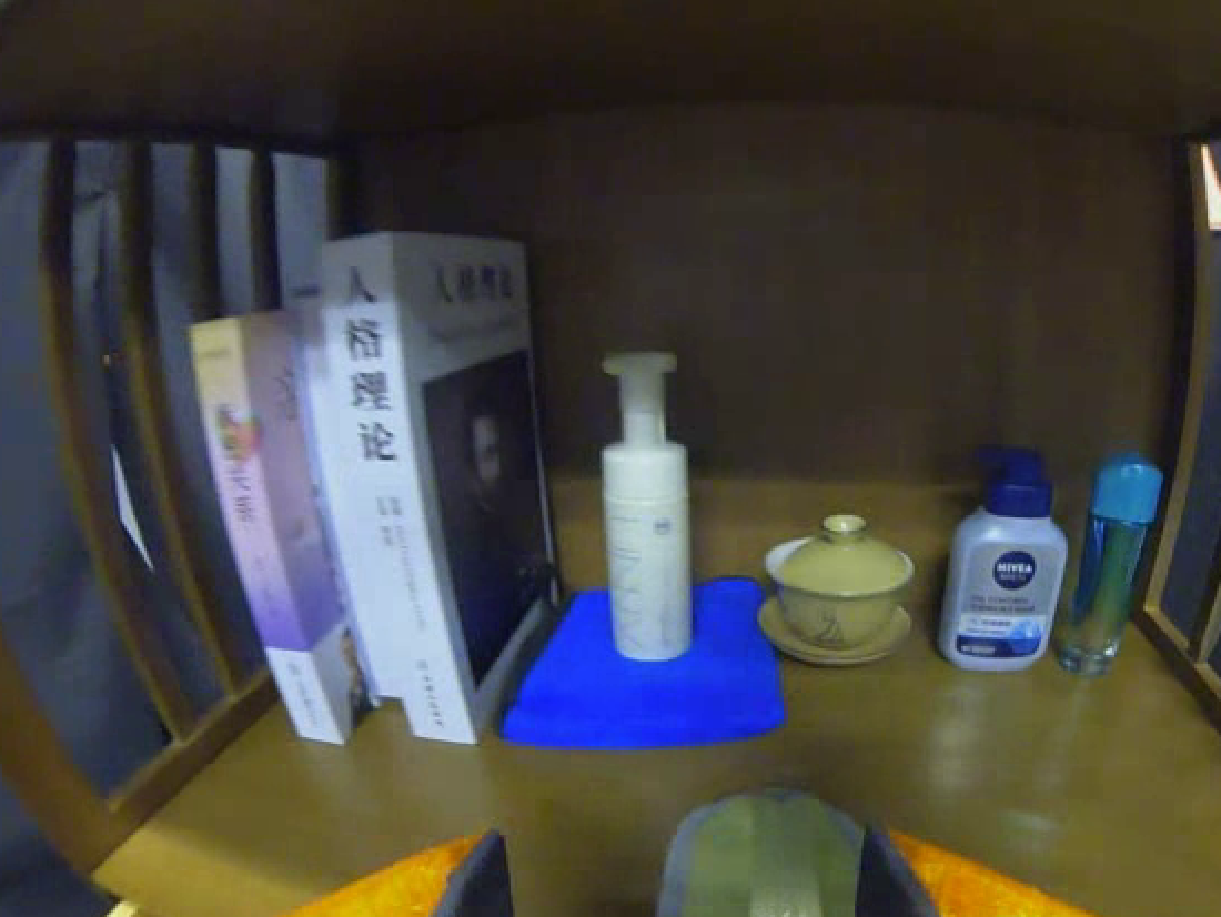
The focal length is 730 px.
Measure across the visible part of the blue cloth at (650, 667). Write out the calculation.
Real size ≈ 12.8 cm
Edge pixels: (524, 680), (773, 655)
Apparent size = √((773 − 524)² + (680 − 655)²) = 250 px
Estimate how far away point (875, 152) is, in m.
0.348
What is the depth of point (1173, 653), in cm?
36.9
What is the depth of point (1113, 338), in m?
0.373
